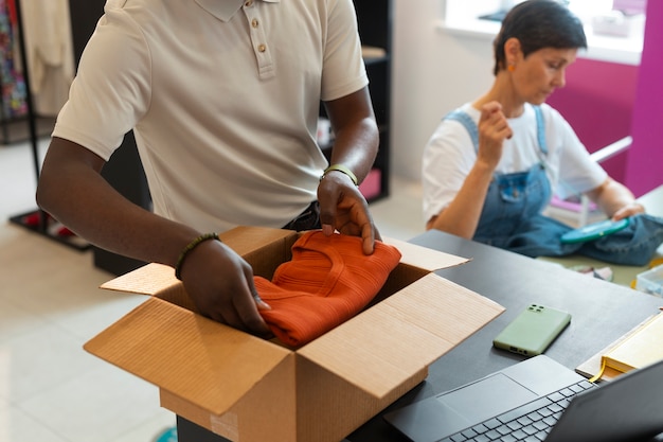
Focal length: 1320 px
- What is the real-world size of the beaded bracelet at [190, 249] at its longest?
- Around 0.3 ft
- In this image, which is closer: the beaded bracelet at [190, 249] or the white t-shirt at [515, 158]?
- The beaded bracelet
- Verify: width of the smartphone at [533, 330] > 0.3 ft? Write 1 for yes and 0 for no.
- 0
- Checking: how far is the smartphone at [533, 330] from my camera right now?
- Around 7.4 ft
